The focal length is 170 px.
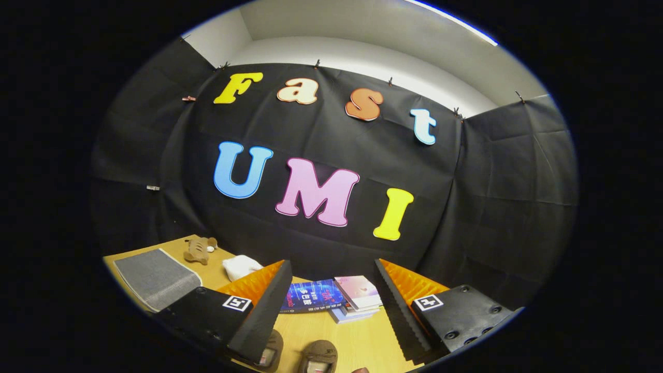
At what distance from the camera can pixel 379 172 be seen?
838mm

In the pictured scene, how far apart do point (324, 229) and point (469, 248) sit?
2.672ft

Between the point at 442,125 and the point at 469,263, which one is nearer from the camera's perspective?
the point at 469,263

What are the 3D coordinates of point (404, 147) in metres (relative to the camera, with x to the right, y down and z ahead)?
(0.374, -0.284, 0.848)

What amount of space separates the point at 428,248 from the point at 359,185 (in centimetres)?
62.1

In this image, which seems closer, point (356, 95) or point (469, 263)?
point (469, 263)

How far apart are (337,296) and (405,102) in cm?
119.3

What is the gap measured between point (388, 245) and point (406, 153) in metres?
0.588

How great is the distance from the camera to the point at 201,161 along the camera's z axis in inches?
30.56

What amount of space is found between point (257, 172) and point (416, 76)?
1.448 meters

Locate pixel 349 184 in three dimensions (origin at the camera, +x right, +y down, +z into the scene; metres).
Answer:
(0.066, -0.051, 0.827)

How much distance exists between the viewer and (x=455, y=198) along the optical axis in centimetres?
86.5

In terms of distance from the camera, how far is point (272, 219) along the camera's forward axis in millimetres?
802

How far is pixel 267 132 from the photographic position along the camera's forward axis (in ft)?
2.609

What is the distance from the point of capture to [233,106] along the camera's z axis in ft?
2.559

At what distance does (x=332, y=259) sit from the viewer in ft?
2.712

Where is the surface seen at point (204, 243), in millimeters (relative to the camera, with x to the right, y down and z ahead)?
(-663, 294, 635)

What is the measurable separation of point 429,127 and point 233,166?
3.819 feet

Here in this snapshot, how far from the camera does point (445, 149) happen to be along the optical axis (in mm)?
867

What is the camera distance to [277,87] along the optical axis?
789 mm
